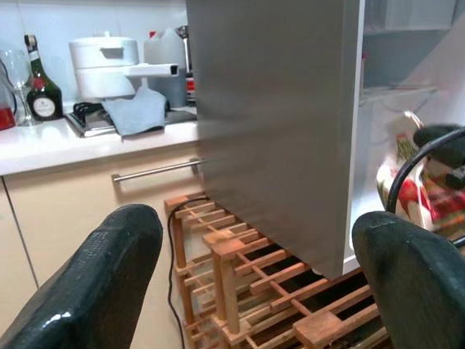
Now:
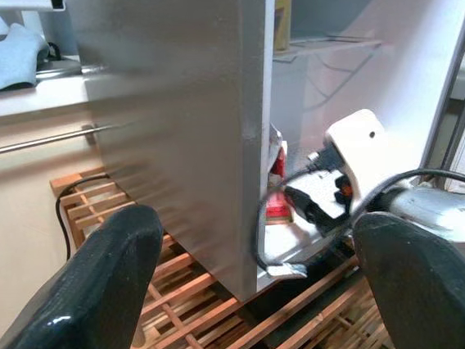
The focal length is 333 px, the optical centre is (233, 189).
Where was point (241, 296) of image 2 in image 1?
[332, 276]
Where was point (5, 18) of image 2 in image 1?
[132, 83]
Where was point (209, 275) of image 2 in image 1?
[302, 264]
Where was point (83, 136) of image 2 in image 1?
[190, 167]
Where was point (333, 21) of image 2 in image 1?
[394, 74]
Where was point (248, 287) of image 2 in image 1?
[337, 269]
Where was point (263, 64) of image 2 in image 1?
[353, 100]
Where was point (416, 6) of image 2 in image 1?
[464, 59]
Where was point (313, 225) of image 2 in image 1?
hidden
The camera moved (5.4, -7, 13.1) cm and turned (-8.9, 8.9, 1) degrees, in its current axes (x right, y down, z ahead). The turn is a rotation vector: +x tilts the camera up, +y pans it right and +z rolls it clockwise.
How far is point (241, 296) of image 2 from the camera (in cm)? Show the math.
Same point in image 1: (332, 276)
Lens distortion: small
With the camera's turn undone = (332, 276) rotated by (8.9, -8.9, -1) degrees = (277, 219)
Shift in y = 219 - 296 = -77 px
Pixels from centre = 219 - 189 = 30 px
Depth = (focal length · move down - pixels from centre · move ahead) / shift = (333 · (-7) - 30 · 13.1) / (-77) = (-2331 - 393) / (-77) = -2724 / (-77) = 35.4 cm
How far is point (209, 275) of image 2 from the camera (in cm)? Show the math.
Same point in image 1: (302, 264)
Lens distortion: small
With the camera's turn undone = (302, 264) rotated by (8.9, -8.9, -1) degrees = (249, 209)
Shift in y = 209 - 275 = -66 px
Pixels from centre = 209 - 189 = 20 px
Depth = (focal length · move down - pixels from centre · move ahead) / shift = (333 · (-7) - 20 · 13.1) / (-66) = (-2331 - 262) / (-66) = -2593 / (-66) = 39.3 cm
